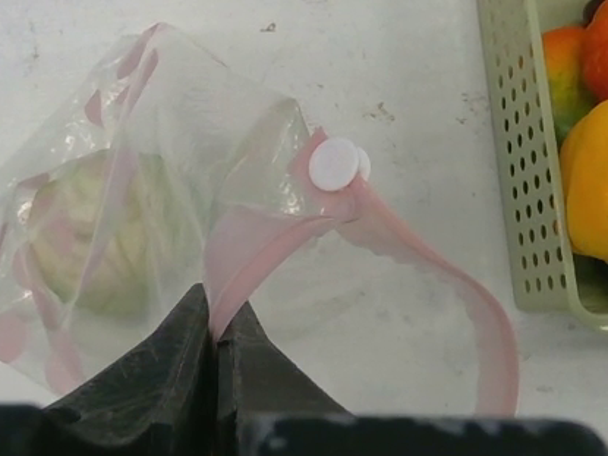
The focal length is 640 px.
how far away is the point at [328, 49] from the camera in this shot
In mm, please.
about 442 mm
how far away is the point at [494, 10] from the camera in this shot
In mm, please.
about 431 mm
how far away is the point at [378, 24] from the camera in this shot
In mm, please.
about 450 mm
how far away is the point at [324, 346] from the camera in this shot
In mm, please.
about 409 mm
